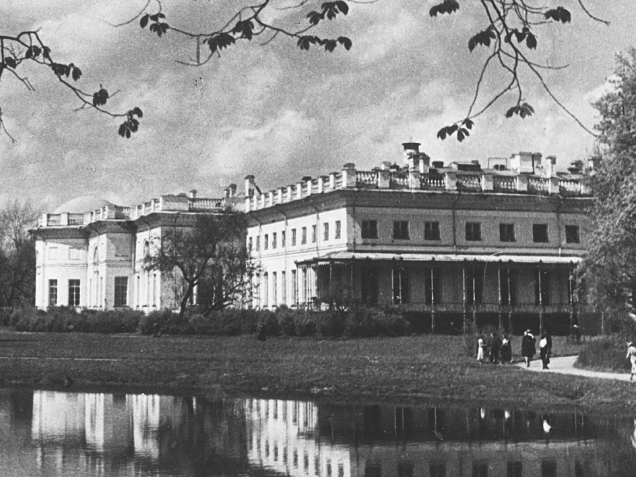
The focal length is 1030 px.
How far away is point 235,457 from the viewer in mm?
16448

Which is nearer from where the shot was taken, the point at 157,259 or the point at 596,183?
the point at 596,183

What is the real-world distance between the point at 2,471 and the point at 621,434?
1144 centimetres

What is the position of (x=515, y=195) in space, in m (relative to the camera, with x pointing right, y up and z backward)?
(10.94, 2.41, -57.20)

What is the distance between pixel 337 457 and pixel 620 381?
510 inches

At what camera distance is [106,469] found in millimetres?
15236

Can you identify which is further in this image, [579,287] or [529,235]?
[529,235]

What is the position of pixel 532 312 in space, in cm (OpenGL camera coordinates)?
(1167, -401, -5619)

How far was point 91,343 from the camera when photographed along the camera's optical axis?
152 feet

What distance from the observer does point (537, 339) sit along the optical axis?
49.7 m

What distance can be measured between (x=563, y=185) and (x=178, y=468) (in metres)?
47.5

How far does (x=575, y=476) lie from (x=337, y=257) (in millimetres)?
39149

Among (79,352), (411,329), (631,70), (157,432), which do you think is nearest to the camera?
(157,432)

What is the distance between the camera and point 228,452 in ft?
55.8

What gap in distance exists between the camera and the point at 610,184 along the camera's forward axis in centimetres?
3336

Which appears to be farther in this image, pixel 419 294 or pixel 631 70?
pixel 419 294

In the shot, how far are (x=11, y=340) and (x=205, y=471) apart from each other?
38484mm

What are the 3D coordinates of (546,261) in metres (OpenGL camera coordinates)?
(12.26, -1.25, -55.56)

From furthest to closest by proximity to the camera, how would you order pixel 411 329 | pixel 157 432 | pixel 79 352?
pixel 411 329 > pixel 79 352 > pixel 157 432

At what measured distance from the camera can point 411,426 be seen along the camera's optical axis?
20705mm

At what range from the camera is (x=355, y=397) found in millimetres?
26368

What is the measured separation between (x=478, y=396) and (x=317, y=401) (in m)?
4.04

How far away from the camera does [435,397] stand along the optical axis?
85.5ft
